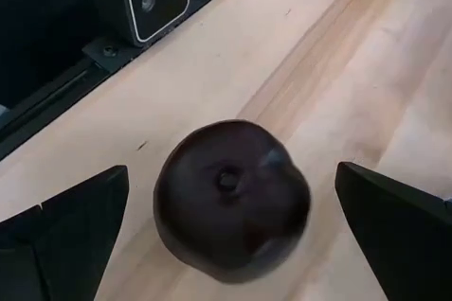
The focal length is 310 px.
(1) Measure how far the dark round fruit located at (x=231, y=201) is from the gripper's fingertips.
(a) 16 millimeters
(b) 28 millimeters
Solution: (a)
